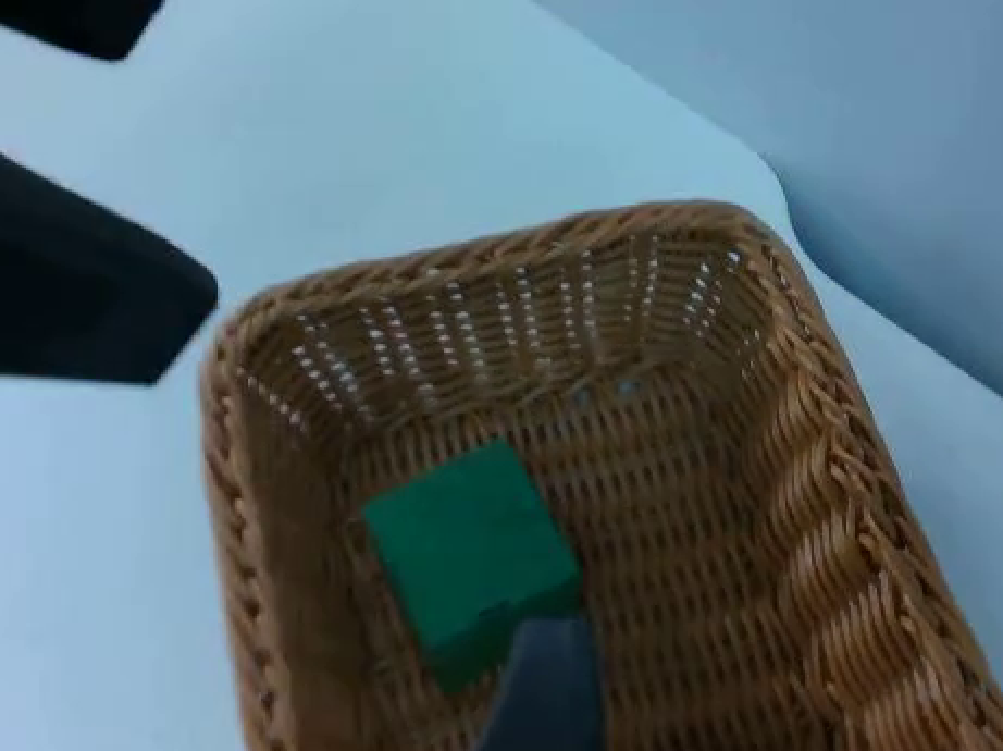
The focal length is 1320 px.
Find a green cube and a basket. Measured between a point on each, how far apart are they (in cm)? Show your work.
Green cube: at (477, 558), depth: about 37.8 cm
Basket: at (790, 658), depth: about 41.4 cm
Gap in the image plane: about 10.3 cm
Depth gap = 41.4 - 37.8 = 3.6 cm
Straight-line distance = sqrt(gap in the image plane^2 + depth gap^2) = sqrt(10.3^2 + 3.6^2) = 10.9 cm
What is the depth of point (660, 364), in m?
0.461
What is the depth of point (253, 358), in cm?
41.6
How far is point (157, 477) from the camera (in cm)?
46.3
